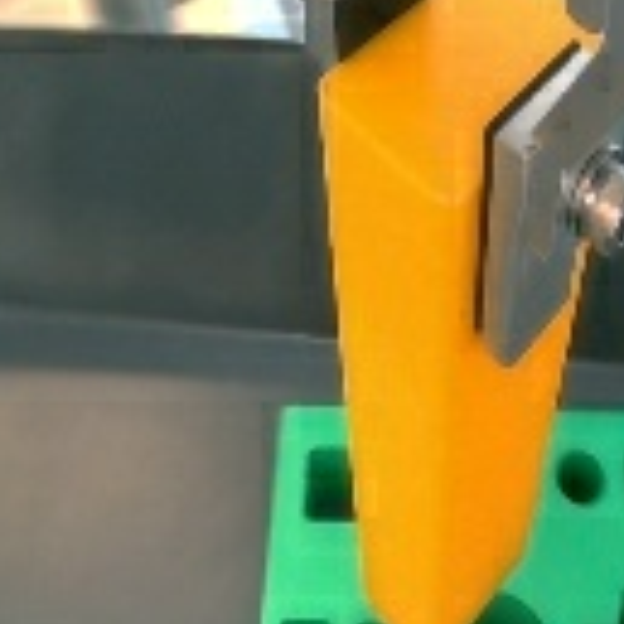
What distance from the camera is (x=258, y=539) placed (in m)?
0.448

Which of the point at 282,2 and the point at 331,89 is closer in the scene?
the point at 331,89

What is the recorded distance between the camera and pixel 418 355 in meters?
0.140

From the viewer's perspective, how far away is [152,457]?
0.484m

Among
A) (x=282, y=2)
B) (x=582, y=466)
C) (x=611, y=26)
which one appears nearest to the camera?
(x=611, y=26)

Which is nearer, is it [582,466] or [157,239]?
[582,466]

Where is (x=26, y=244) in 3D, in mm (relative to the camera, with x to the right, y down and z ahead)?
(-186, -32, 525)

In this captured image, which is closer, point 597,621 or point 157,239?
point 597,621

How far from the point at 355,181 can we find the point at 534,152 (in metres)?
0.030

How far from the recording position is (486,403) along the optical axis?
0.505ft

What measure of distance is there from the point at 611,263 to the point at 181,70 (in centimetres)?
26.6

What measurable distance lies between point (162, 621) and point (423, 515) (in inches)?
11.78

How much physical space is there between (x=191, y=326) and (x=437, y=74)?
1.375 ft

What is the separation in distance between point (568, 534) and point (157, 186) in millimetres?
292

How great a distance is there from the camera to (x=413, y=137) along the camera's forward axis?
4.73 inches

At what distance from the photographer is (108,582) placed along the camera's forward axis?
446 millimetres

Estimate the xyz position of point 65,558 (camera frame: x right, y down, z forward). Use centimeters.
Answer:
(-14.4, 11.0, 45.7)

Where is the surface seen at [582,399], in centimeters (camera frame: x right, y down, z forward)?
(17.5, 4.2, 46.9)

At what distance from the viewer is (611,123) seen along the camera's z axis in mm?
123

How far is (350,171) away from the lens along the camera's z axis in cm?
12.8

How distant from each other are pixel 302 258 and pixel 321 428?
4.04 inches

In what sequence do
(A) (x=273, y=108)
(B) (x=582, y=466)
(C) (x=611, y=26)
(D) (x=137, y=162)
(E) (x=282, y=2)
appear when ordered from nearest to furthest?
(C) (x=611, y=26), (B) (x=582, y=466), (A) (x=273, y=108), (D) (x=137, y=162), (E) (x=282, y=2)

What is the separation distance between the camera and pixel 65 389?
0.517 metres
